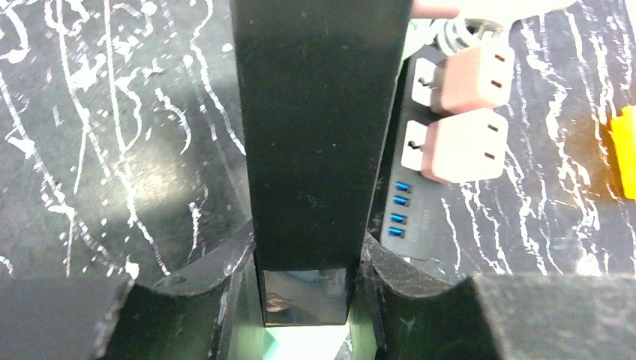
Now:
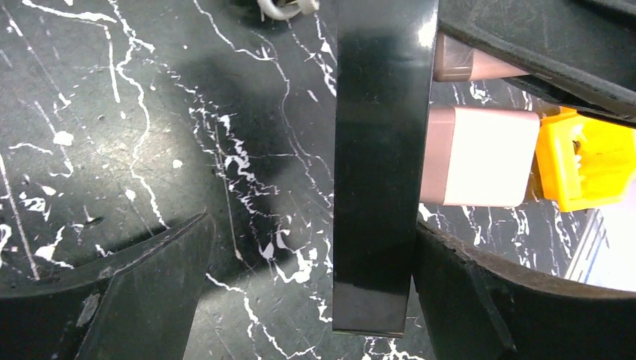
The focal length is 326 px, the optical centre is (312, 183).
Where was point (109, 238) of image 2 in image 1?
[167, 87]
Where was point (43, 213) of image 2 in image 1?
[126, 55]
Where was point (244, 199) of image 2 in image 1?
hidden
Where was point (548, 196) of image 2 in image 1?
[630, 194]
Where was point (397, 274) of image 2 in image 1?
moved
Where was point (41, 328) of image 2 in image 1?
on the gripper
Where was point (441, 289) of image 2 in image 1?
on the gripper
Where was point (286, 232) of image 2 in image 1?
hidden
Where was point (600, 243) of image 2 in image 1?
out of view
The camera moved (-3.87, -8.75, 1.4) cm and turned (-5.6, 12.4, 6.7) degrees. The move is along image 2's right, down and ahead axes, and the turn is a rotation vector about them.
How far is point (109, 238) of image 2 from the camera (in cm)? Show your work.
Same point in image 1: (167, 87)
Lens distortion: small
Without the rotation = (167, 87) rotated by (5.6, -12.4, -6.7) degrees = (50, 60)
Disparity in y = 60 - 238 = -178 px
Pixels from centre = 60 - 183 = -123 px
Depth = (focal length × move down - pixels from centre × move ahead) / disparity = (326 × (-8.75) - (-123) × 1.4) / (-178) = (-2852.5 - (-172.2)) / (-178) = -2680.3 / (-178) = 15.1 cm
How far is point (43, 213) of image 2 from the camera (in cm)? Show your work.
Same point in image 1: (126, 55)
Lens distortion: small
Without the rotation = (126, 55) rotated by (5.6, -12.4, -6.7) degrees = (-16, 22)
Disparity in y = 22 - 213 = -191 px
Pixels from centre = 22 - 183 = -161 px
Depth = (focal length × move down - pixels from centre × move ahead) / disparity = (326 × (-8.75) - (-161) × 1.4) / (-191) = (-2852.5 - (-225.4)) / (-191) = -2627.1 / (-191) = 13.8 cm
